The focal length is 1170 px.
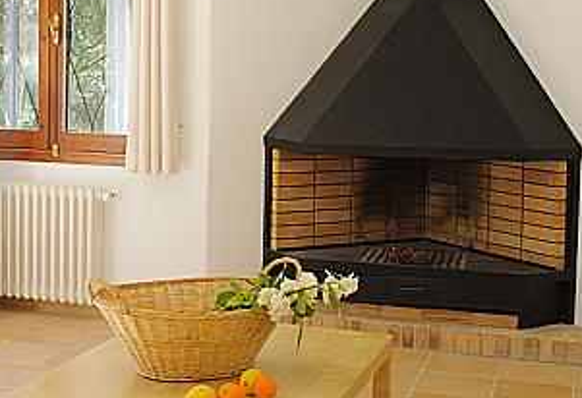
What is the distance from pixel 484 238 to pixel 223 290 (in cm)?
264

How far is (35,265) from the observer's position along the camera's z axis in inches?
230

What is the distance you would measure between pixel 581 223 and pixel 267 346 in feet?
7.49

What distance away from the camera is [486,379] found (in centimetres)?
496

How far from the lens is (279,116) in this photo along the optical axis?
18.7 feet

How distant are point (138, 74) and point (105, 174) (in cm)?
59

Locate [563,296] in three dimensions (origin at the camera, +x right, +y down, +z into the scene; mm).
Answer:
(1216, 433, 5477)

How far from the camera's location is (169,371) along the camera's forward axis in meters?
3.20

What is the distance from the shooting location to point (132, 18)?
18.4 feet

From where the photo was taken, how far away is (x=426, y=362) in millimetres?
5196

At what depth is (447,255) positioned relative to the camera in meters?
5.70

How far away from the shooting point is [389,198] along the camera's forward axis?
6.09 meters

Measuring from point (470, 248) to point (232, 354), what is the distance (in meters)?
2.88

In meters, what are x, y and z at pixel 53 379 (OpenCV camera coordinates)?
(-0.66, 0.50, 3.23)

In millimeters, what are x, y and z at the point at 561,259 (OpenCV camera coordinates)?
(1204, 267, 5448)

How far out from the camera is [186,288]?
11.9ft

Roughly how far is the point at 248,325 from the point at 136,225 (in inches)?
105

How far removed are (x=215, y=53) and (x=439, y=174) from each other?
1.35m
